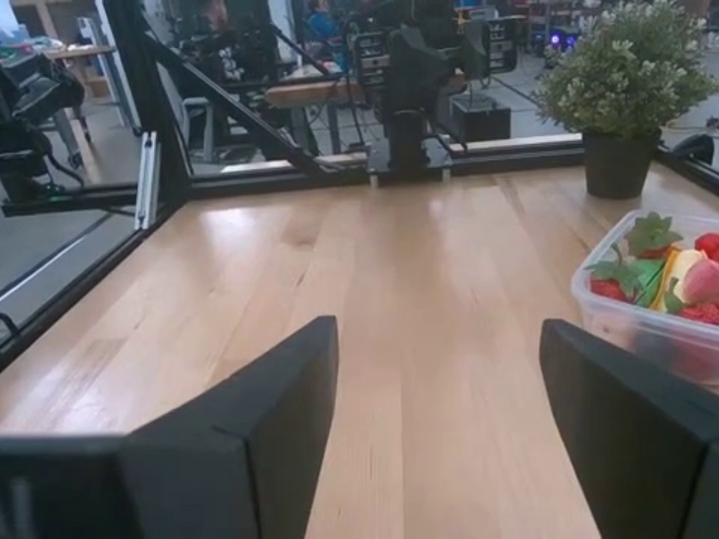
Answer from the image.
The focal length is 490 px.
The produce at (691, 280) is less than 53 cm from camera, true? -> Yes
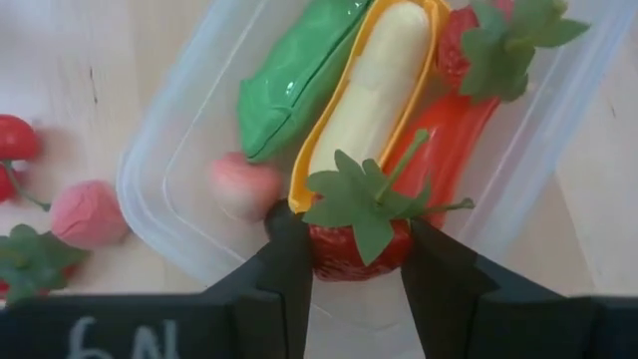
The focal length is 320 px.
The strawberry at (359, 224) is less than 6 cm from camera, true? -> No
